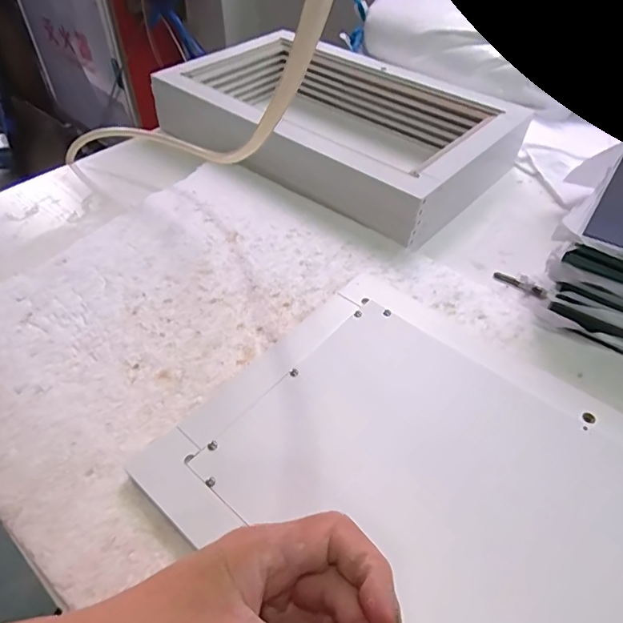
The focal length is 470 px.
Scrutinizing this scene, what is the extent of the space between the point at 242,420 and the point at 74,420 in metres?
0.13

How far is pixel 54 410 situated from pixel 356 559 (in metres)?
0.26

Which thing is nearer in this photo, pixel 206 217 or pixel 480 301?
pixel 480 301

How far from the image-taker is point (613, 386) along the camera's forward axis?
0.37 metres

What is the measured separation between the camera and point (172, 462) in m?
0.31

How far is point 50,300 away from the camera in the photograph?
1.404 ft

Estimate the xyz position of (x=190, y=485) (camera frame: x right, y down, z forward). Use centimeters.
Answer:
(-7.6, 11.0, 30.0)

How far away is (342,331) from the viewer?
1.269 ft

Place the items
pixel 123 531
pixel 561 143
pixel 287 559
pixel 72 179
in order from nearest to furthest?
1. pixel 287 559
2. pixel 123 531
3. pixel 72 179
4. pixel 561 143

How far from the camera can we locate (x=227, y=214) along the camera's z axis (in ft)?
1.70

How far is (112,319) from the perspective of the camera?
0.41m

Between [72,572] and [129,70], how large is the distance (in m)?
1.60

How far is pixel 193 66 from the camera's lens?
646 millimetres

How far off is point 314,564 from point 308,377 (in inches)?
6.05

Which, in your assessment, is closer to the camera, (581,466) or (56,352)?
(581,466)

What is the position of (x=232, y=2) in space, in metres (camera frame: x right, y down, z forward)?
(-0.241, -0.945, 1.446)

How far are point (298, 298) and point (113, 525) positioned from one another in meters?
0.23

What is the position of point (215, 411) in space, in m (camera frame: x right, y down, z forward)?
(-0.068, 0.072, 0.338)

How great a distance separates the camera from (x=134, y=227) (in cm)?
50.3

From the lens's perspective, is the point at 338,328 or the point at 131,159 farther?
the point at 131,159

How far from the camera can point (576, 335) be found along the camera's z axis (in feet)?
1.33

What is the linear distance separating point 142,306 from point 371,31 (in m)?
0.74

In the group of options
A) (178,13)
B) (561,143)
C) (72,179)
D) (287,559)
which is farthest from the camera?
(178,13)
